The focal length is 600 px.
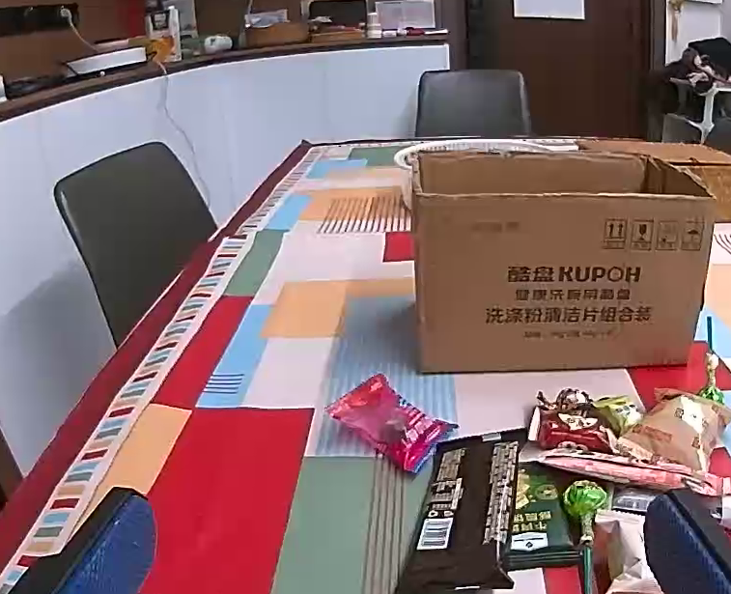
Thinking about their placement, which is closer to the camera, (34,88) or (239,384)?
(239,384)

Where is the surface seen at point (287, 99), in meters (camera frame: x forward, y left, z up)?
(2.194, 0.306, 0.764)

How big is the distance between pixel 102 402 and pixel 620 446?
406 millimetres

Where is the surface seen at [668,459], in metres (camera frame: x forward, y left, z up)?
(0.335, -0.194, -0.103)

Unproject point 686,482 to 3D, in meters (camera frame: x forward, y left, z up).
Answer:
(0.295, -0.184, -0.106)

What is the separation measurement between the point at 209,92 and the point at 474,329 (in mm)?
1901

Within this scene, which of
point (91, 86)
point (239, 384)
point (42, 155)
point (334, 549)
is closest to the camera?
point (334, 549)

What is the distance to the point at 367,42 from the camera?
2.09 metres

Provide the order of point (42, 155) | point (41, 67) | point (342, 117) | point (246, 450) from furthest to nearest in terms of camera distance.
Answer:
point (342, 117)
point (41, 67)
point (42, 155)
point (246, 450)

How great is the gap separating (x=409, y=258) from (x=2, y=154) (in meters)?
0.86

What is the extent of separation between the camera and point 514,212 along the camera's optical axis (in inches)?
15.89

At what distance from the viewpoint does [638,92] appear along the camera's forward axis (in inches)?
95.94

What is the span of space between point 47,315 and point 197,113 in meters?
1.06

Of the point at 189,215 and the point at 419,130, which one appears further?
the point at 419,130

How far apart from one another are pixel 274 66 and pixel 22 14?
984 mm

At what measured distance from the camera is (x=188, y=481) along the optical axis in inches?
14.78

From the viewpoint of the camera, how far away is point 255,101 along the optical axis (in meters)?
2.21

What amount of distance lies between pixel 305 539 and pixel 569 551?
0.15 metres

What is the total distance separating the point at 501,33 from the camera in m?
2.45

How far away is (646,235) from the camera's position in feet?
1.31

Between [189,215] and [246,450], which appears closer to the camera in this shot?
[246,450]

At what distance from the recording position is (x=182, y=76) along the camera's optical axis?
1834 millimetres

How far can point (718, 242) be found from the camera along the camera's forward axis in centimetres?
70.0
